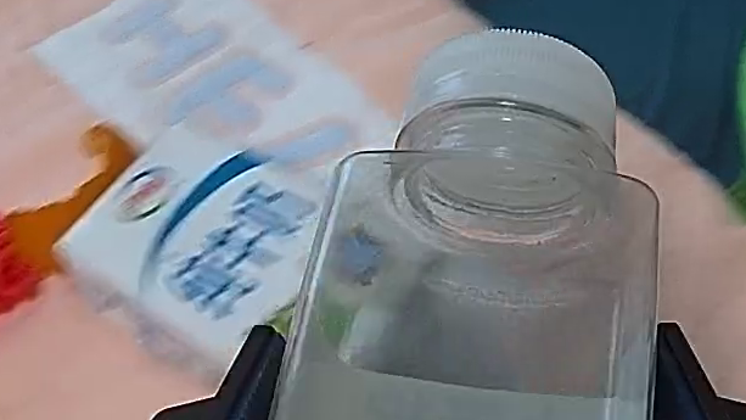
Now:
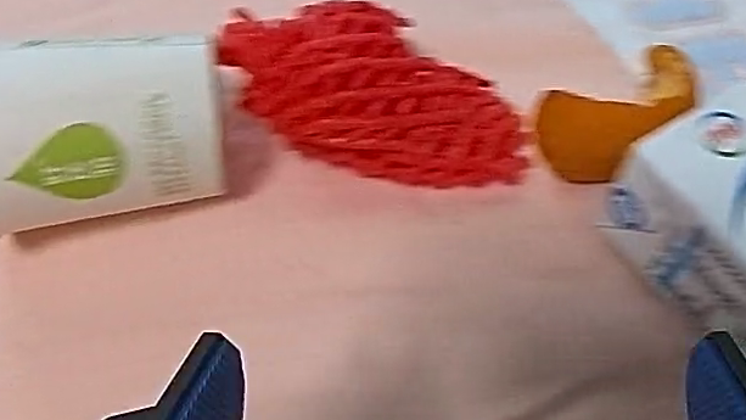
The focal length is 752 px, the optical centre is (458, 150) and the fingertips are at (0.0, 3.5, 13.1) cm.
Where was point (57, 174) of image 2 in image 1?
out of view
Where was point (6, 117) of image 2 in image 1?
out of view
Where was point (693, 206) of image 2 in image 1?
[111, 281]
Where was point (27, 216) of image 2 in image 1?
out of view
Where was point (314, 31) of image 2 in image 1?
out of view
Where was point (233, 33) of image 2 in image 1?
out of view
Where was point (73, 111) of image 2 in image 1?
out of view
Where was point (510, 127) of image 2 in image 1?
[14, 250]
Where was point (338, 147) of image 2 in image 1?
out of view
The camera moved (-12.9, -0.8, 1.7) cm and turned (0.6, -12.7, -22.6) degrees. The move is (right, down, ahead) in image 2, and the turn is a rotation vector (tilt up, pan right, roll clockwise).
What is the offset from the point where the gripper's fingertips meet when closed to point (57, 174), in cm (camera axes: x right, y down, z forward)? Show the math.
Match in image 1: out of view, so can't triangulate
Estimated depth ≈ 19.4 cm
Right of the camera ≈ -11.5 cm
Down from the camera ≈ 0.7 cm
From the fingertips = (right, down, depth) - fingertips = (-11.5, 0.7, 19.4) - (0.0, 3.5, 13.1) = (-11.5, -2.8, 6.3) cm
Between the fingers? no
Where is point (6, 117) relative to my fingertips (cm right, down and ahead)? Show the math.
Match in image 1: out of view, so can't triangulate
Estimated depth ≈ 18.7 cm
Right of the camera ≈ -12.9 cm
Down from the camera ≈ -1.0 cm
From the fingertips = (right, down, depth) - fingertips = (-12.9, -1.0, 18.7) - (0.0, 3.5, 13.1) = (-12.9, -4.5, 5.6) cm
Between the fingers? no
